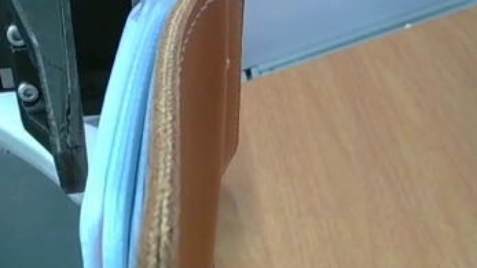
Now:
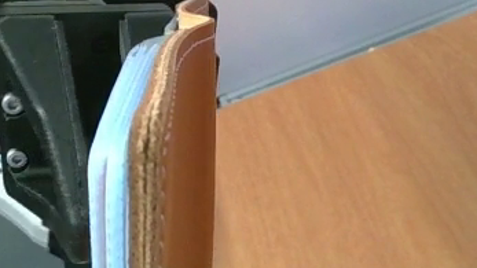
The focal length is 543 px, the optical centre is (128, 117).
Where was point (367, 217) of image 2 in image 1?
[400, 192]
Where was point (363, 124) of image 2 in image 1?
[398, 100]
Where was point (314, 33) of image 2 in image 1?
[349, 7]
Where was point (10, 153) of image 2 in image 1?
moved
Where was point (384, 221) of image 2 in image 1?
[416, 196]
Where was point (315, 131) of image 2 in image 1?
[349, 105]
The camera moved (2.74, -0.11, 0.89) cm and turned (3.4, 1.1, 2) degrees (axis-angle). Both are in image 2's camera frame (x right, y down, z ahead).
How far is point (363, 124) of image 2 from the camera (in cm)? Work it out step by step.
In image 1: (398, 100)
Lens distortion: small
Without the rotation = (398, 100) rotated by (-3.4, -1.1, -2) degrees = (385, 123)
Parallax in x = 385 - 363 = 22 px
Pixels from centre = 385 - 128 = 257 px
Depth = (focal length · move right - pixels from centre · move ahead) / parallax = (543 · 2.74 - 257 · 0.89) / 22 = (1487.82 - 228.73) / 22 = 1259.09 / 22 = 57.2 cm
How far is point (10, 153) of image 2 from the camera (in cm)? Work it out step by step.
In image 1: it moved, so can't triangulate
Estimated depth ≈ 17.9 cm
